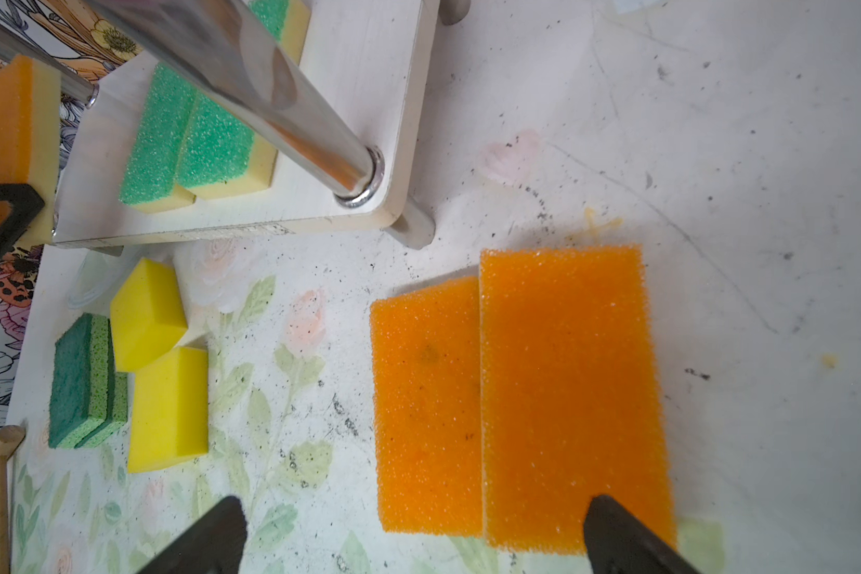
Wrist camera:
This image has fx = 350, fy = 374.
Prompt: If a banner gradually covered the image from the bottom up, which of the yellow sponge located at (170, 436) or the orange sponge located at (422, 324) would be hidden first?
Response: the yellow sponge

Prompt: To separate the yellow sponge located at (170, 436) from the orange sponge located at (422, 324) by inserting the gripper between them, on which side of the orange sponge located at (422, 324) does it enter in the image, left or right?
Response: left

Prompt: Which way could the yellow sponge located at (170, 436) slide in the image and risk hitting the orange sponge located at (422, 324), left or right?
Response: right

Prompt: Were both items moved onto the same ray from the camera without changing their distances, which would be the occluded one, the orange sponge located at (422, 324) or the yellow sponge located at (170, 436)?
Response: the yellow sponge

